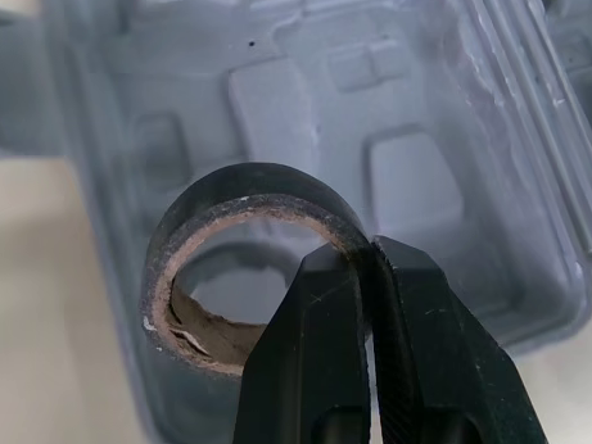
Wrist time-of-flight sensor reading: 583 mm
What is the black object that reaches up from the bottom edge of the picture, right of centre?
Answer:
It is your gripper, with its two dark jaws.
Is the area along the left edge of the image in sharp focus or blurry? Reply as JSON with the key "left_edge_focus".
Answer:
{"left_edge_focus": "blurry"}
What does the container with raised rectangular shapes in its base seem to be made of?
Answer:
Translucent plastic
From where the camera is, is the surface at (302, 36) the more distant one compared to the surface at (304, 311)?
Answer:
Yes
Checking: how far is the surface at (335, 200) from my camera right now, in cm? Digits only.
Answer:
9
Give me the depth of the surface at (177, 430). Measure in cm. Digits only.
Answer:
11
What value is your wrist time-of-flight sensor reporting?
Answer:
583 mm
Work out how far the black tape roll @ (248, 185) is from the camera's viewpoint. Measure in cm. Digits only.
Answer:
8
